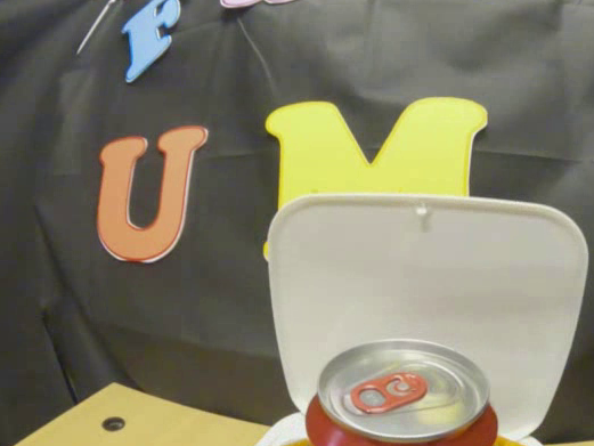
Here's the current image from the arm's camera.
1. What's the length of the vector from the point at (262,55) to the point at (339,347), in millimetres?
633 millimetres
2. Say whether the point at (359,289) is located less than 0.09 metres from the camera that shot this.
no
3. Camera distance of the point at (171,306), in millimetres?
693 millimetres
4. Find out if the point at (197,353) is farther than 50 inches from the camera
no
